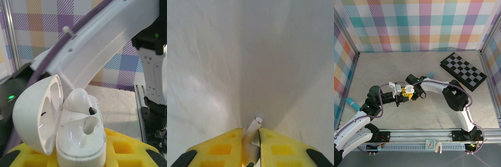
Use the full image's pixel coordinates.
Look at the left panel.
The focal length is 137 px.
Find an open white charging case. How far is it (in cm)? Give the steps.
Position in the image: (79, 139)
Opposite edges: (20, 94), (105, 150)
Apparent size = sqrt((105 - 20)^2 + (150 - 94)^2) = 102 px
True size: about 4.7 cm
Depth = focal length * true size / apparent size = 137 * 4.7 / 102 = 6.3 cm
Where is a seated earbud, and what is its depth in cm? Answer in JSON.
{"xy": [78, 99], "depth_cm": 7.5}
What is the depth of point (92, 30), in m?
0.151
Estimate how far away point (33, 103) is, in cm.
6.1
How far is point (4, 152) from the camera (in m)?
0.140
